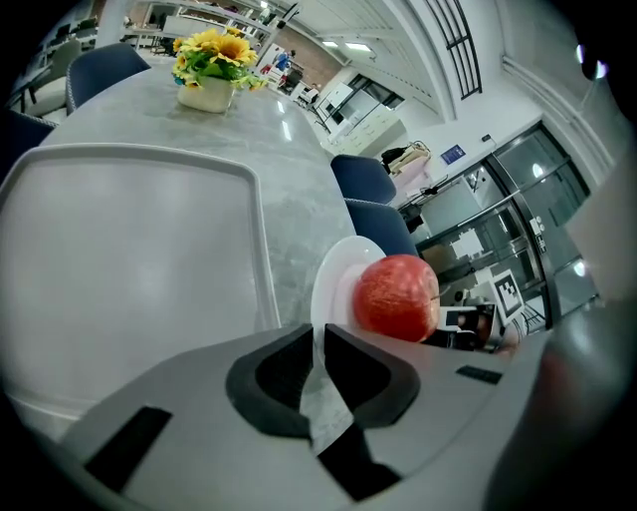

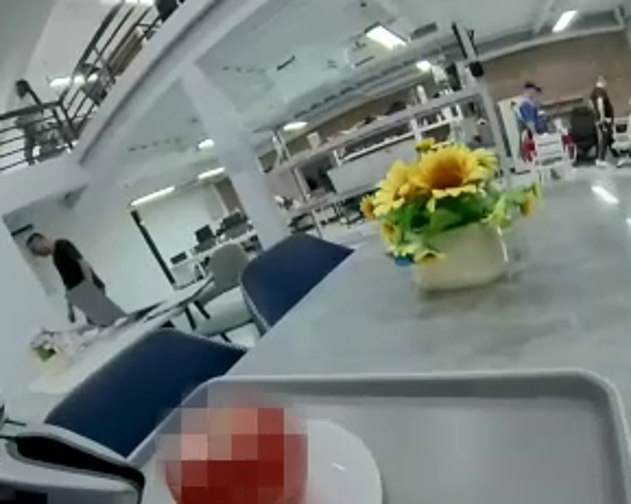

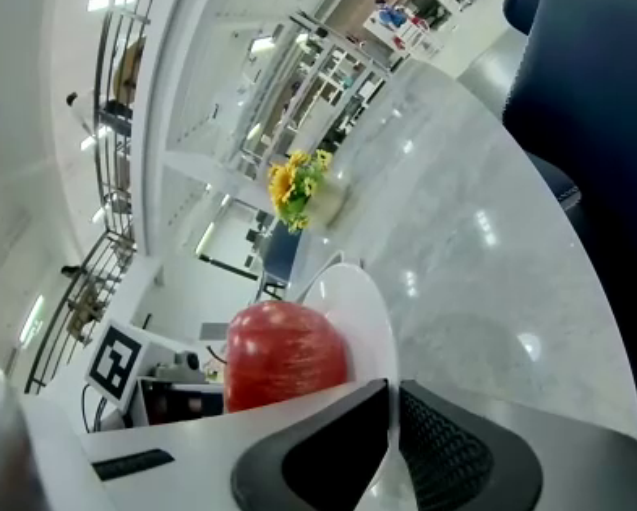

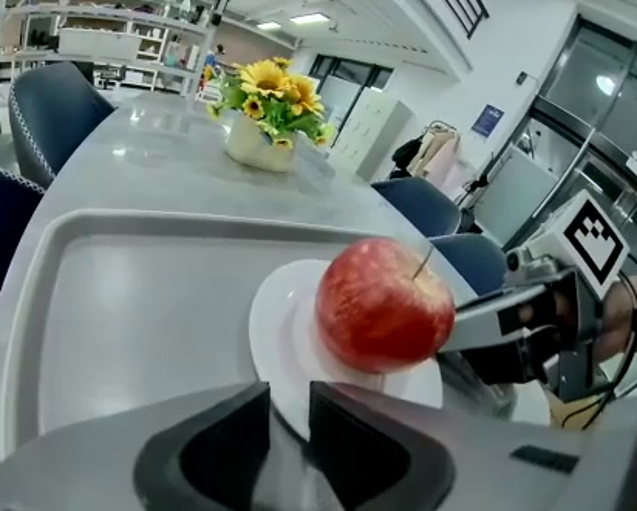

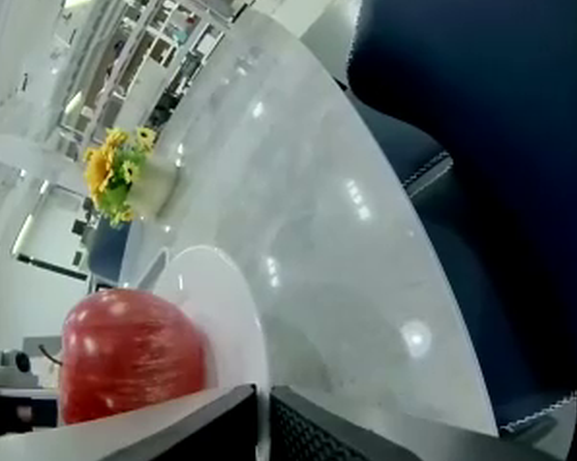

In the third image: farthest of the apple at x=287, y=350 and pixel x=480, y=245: pixel x=480, y=245
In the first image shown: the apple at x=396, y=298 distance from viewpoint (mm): 114
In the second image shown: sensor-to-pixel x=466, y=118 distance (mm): 2465
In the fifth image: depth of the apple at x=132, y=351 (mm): 116
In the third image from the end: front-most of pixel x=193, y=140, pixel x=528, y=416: pixel x=528, y=416
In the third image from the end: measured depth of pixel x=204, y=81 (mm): 2836
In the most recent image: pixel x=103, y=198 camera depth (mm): 487
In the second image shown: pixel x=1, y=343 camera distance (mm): 1726
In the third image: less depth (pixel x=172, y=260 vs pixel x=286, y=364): pixel x=286, y=364
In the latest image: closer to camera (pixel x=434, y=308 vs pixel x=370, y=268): pixel x=434, y=308
